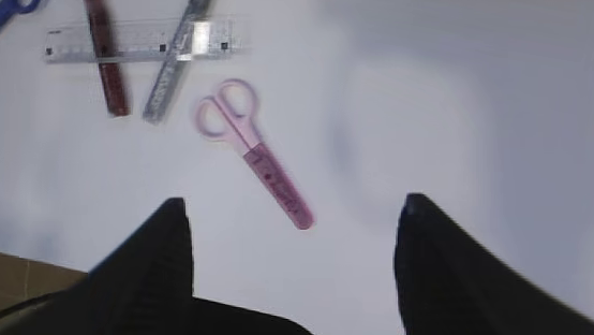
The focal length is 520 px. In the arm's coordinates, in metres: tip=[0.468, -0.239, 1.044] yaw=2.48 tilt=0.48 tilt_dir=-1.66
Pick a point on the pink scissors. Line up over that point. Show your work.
Pink scissors: at (252, 150)
Where the gripper would land: (383, 126)
Error right in the picture: about -0.094 m
Error up in the picture: about -0.019 m
Picture right, in the arm's axes = (cos(yaw), sin(yaw)) = (cos(2.48), sin(2.48)) = (-0.789, 0.614)
Picture up, in the arm's axes = (-sin(yaw), cos(yaw)) = (-0.614, -0.789)
Move = error right * picture right + error up * picture up = -0.094 * (-0.789, 0.614) + (-0.019) * (-0.614, -0.789) = (0.086, -0.043) m
New position = tip + move = (0.468, -0.239) + (0.086, -0.043) = (0.554, -0.282) m
Length of the move = sqrt(0.086^2 + (-0.043)^2) = 0.096 m
Already lined up (within 0.02 m)? 0.096 >= 0.02, so no
